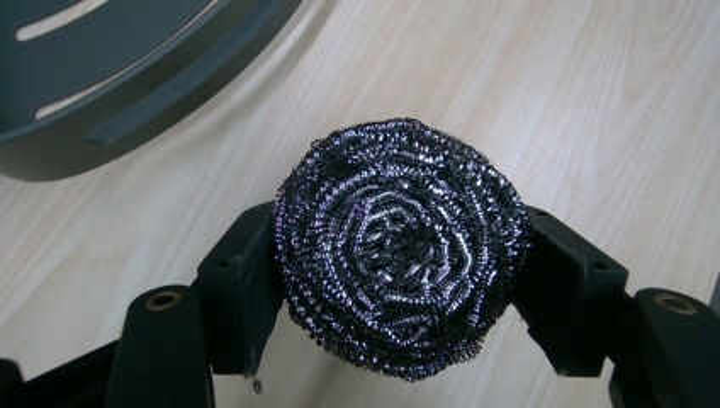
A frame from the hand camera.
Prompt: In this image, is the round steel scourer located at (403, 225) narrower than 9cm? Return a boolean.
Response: true

